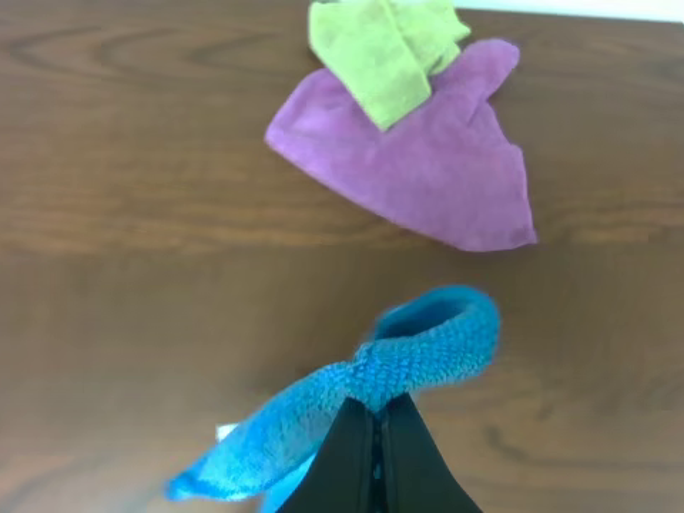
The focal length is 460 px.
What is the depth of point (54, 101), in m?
0.486
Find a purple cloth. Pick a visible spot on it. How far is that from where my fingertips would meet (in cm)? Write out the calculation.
Where the fingertips would meet: at (369, 424), depth: about 9.5 cm
Purple cloth: at (433, 173), depth: about 50.4 cm
Ahead = object depth - fingertip depth = 50.4 - 9.5 = 40.9 cm
Right of the fingertips: about 6.9 cm
Down from the fingertips: about -12.3 cm
Total distance = sqrt(ahead^2 + right^2 + down^2) = sqrt(40.9^2 + 6.9^2 + (-12.3)^2) = 43.3 cm
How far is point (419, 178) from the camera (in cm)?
49.9
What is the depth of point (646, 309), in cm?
48.6
